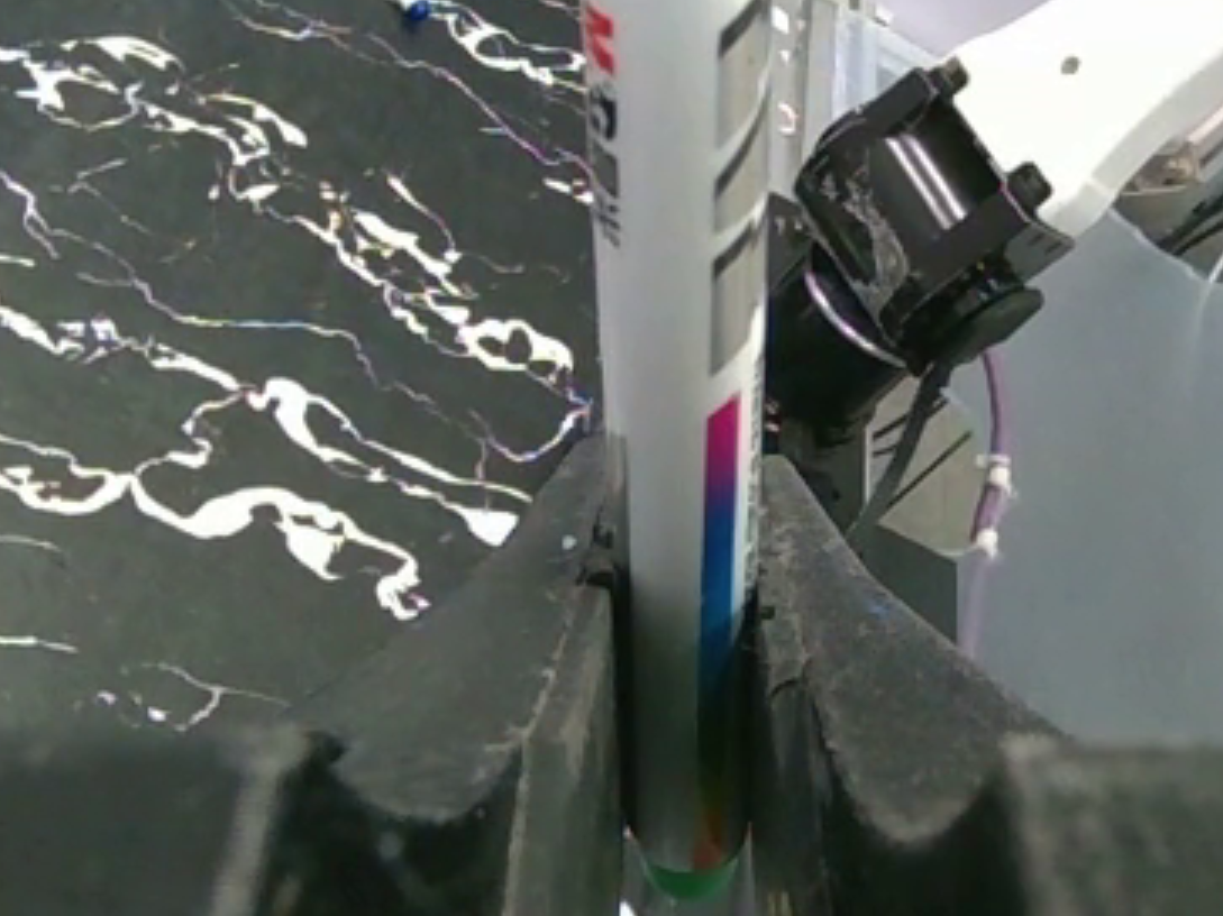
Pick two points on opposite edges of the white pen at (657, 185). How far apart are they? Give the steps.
True size ≈ 1.0 cm
Edges: (594, 185), (766, 185)
Size in pixels = 766 − 594 = 172 px
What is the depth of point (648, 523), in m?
0.101
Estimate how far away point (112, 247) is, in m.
0.460
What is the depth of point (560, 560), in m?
0.105
